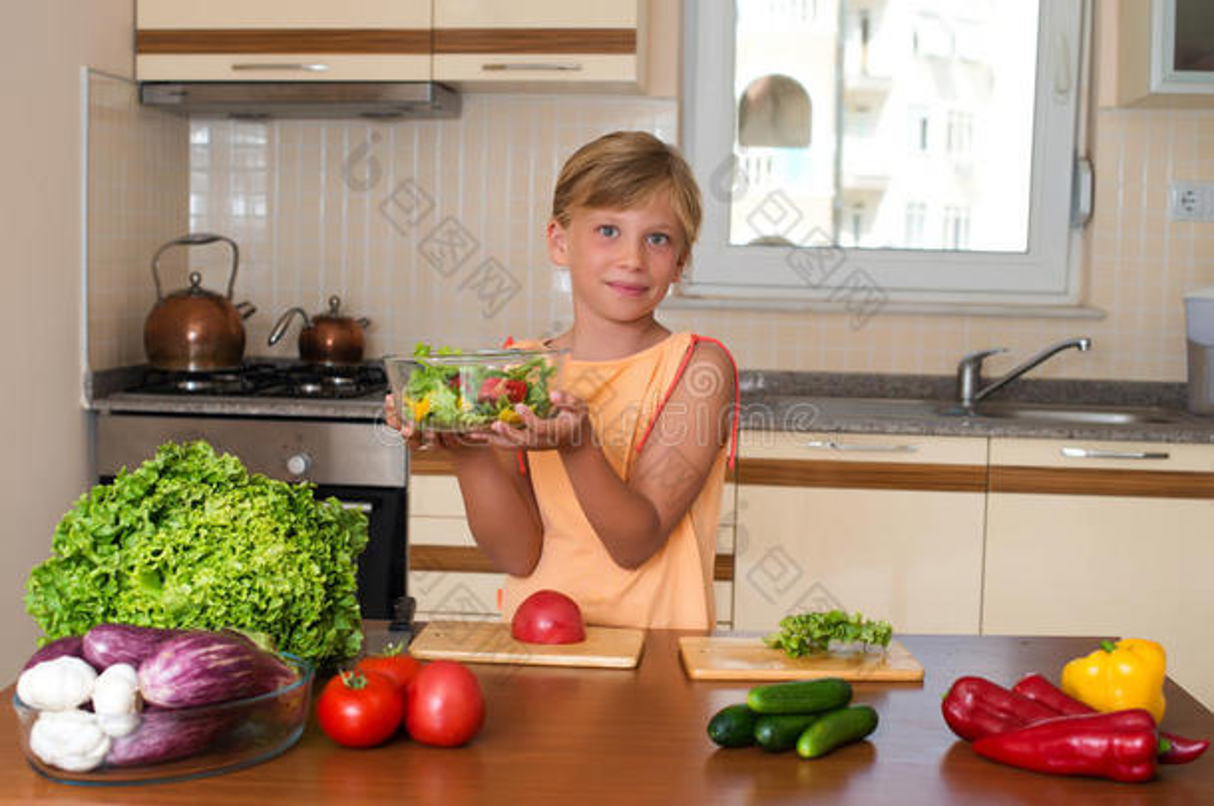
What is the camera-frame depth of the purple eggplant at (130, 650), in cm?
105.0
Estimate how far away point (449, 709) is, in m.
1.136
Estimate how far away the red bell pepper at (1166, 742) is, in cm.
119.9
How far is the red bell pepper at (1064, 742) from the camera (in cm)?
110.8
